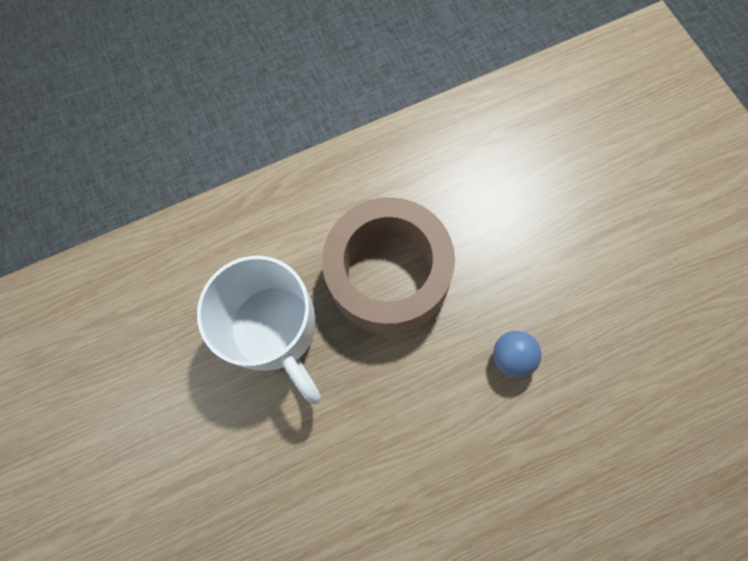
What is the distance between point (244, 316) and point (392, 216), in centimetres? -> 16.2 cm
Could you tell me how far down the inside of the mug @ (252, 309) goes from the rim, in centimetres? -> 6.8 cm
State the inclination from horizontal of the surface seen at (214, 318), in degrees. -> 87°
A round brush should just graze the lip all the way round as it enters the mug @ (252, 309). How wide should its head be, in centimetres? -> 8.3 cm
